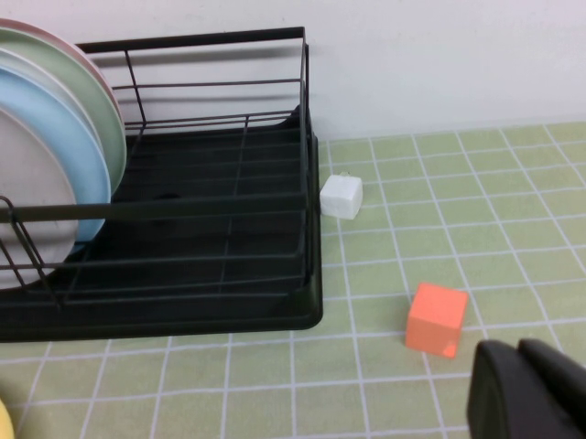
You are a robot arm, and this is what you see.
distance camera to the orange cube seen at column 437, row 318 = 41.0 cm
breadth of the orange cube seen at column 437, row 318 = 3.8 cm
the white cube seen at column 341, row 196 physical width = 4.5 cm
